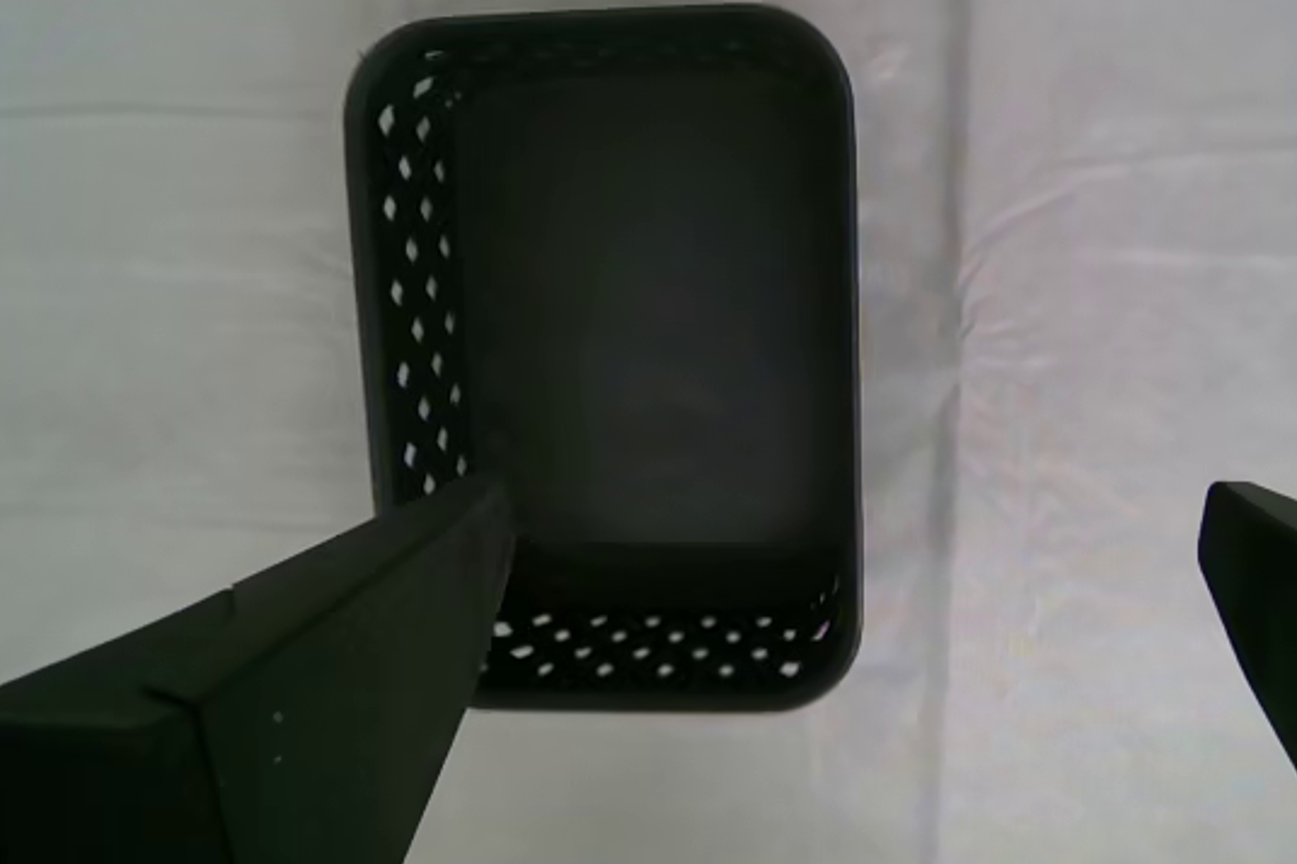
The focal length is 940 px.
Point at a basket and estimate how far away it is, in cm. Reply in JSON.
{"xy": [603, 202], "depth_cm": 30.4}
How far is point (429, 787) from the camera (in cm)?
8.8
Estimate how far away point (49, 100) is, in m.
0.312
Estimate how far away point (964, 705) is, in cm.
32.3
